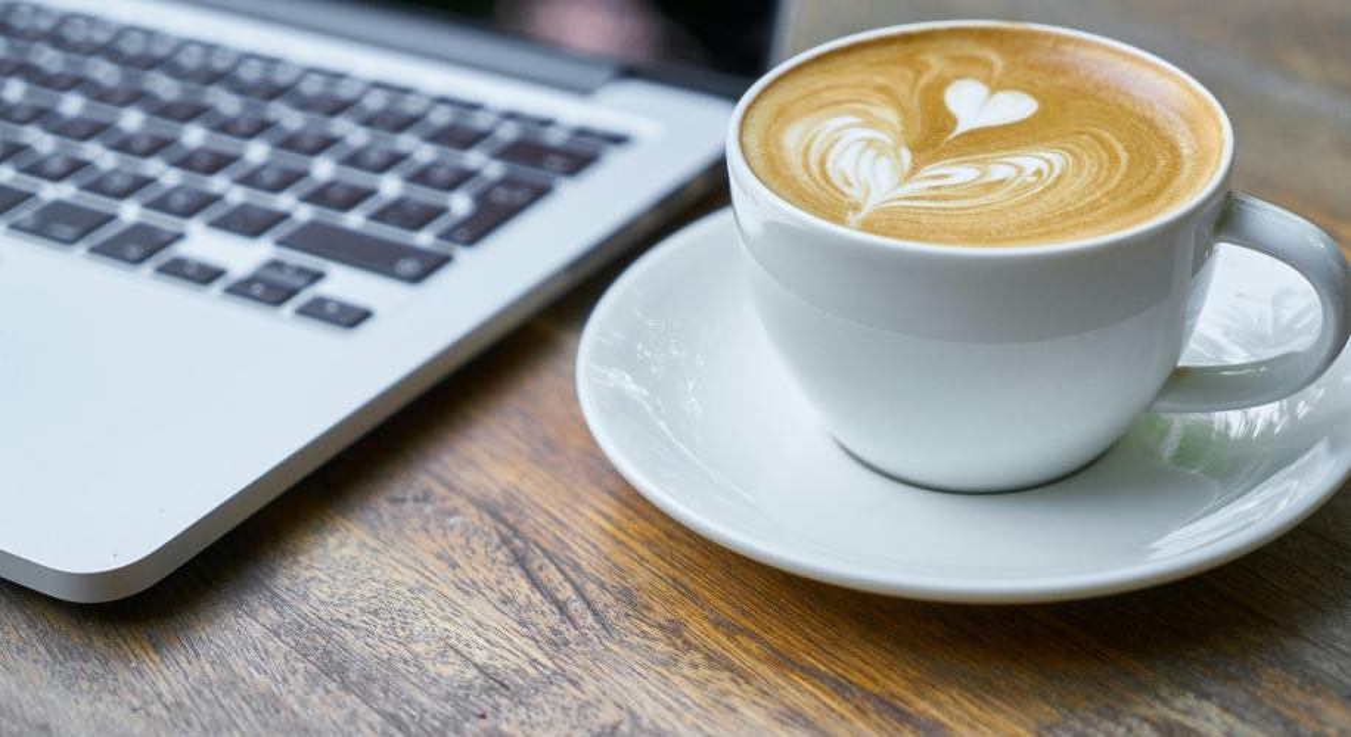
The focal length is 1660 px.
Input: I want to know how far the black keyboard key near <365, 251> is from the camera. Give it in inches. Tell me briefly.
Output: Roughly 15.5 in.
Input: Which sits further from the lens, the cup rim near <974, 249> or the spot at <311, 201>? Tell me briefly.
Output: I think the spot at <311, 201>.
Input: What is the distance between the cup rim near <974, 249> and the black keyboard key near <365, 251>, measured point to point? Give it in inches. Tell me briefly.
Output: Around 6.4 in.
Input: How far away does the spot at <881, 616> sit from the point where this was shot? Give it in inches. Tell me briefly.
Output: The depth is 12.4 in.
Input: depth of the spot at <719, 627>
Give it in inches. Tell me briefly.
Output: The spot at <719, 627> sits about 12.3 in away.
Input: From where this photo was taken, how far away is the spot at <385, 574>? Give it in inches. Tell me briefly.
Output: Around 12.8 in.
